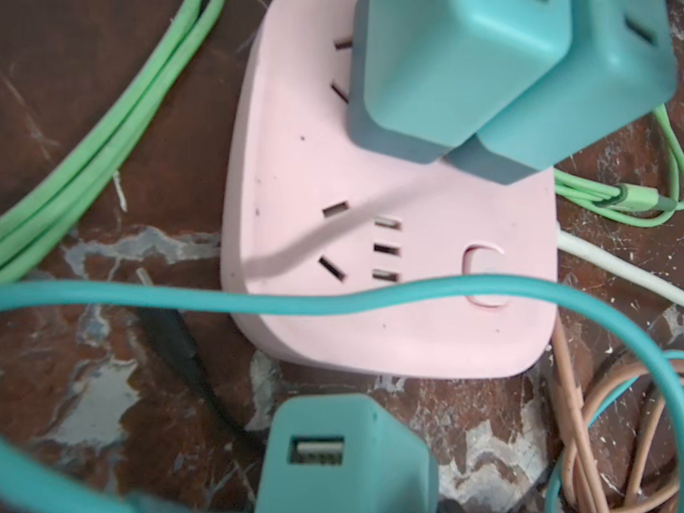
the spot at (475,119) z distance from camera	9.2 cm
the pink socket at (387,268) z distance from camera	10.6 cm
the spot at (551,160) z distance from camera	10.7 cm
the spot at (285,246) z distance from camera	9.7 cm
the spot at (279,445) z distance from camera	8.7 cm
